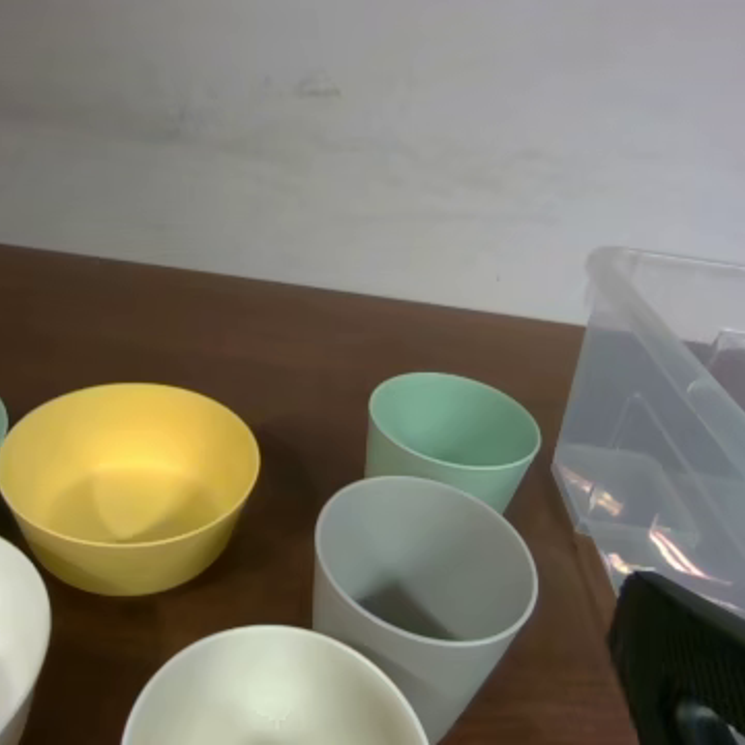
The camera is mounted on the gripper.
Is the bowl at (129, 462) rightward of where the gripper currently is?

No

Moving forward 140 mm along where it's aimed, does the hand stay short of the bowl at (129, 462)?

Yes

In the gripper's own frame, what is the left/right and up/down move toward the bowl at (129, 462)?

Left by 94 mm; down by 134 mm

